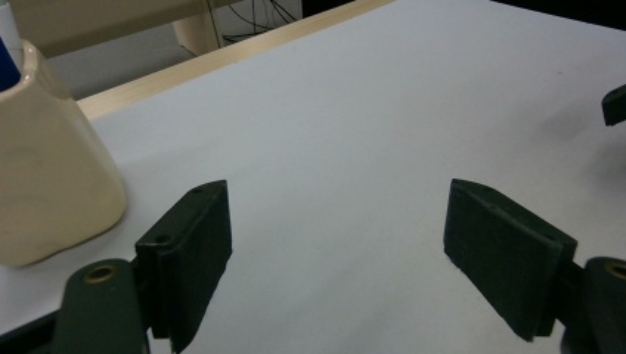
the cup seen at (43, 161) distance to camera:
6.8 in
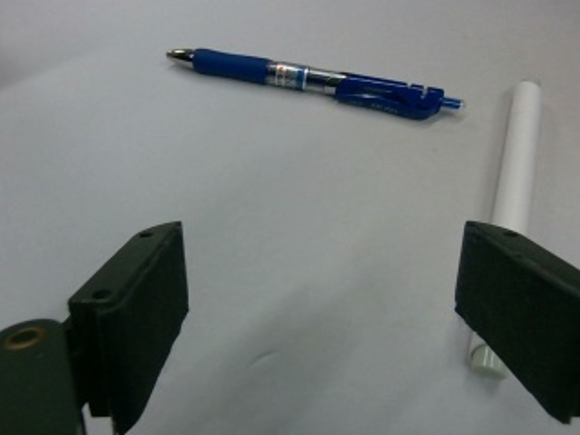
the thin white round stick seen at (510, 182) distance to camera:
6.7 in
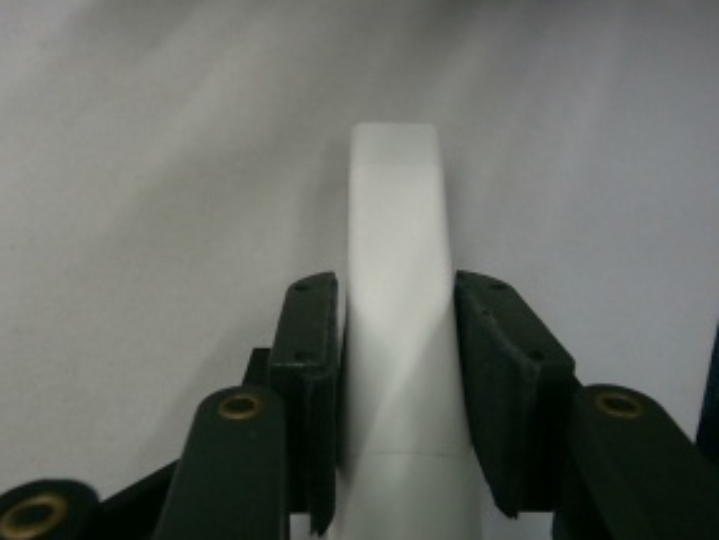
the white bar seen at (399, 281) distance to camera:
3.5 in
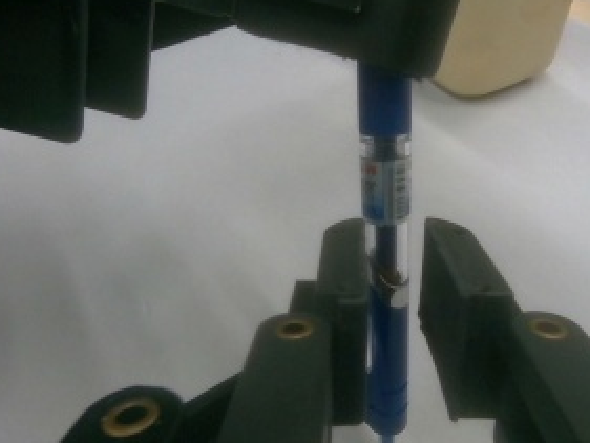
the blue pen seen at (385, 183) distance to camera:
3.3 in
